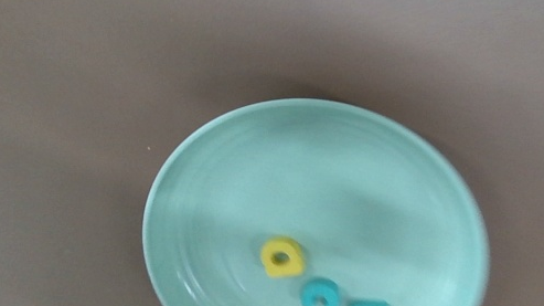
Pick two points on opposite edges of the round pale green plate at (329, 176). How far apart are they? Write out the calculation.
Actual size: about 19.7 cm
Edges: (144, 247), (487, 247)
Size in the image = 487 - 144 = 343 px
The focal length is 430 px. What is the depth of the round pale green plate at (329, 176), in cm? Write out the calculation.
Distance = focal length * actual size / size in the image = 430 * 19.7 / 343 = 24.7 cm
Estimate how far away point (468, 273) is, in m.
0.24
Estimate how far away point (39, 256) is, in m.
0.30
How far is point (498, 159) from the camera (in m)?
0.24
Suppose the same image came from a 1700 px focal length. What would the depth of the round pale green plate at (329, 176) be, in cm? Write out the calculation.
Distance = focal length * actual size / size in the image = 1700 * 19.7 / 343 = 97.6 cm
